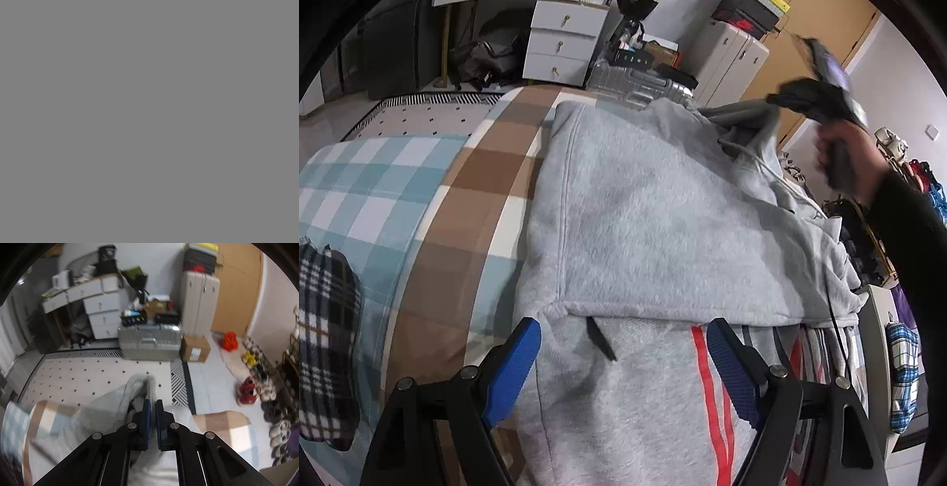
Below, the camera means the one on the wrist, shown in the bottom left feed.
End to end, the silver suitcase at column 149, row 341 spans about 50.9 cm.
The distance from the silver suitcase at column 149, row 341 to the cardboard box at column 196, row 349 is 41.1 cm.
The image puts the cardboard box at column 196, row 349 at a depth of 93.0 cm.
The silver suitcase at column 149, row 341 is at a depth of 88.2 cm.
